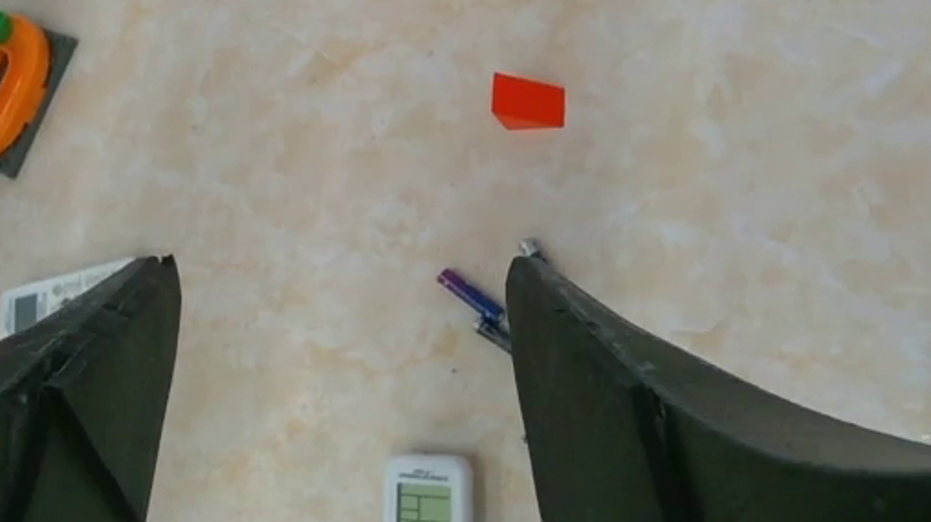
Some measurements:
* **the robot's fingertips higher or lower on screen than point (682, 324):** higher
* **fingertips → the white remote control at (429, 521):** 32.6 centimeters
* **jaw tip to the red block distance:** 34.1 centimeters
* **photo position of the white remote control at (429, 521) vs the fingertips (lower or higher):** lower
